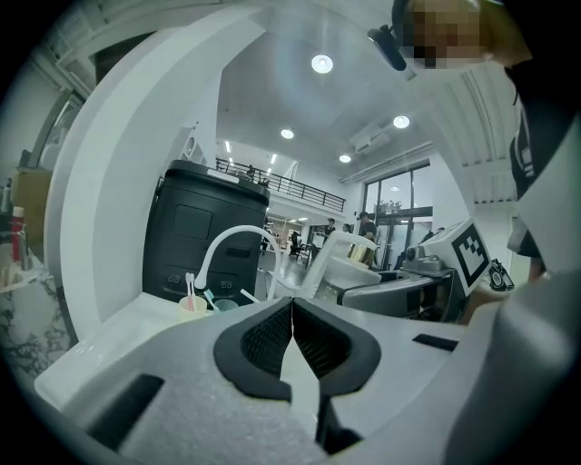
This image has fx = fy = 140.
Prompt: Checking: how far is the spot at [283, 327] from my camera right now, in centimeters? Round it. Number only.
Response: 9

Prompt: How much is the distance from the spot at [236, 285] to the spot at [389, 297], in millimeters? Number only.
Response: 655

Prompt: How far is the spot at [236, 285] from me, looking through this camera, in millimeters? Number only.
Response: 608

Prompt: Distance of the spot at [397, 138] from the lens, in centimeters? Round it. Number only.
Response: 377

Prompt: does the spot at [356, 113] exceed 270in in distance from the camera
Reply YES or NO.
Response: NO

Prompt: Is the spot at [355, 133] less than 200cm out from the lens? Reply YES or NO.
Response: NO

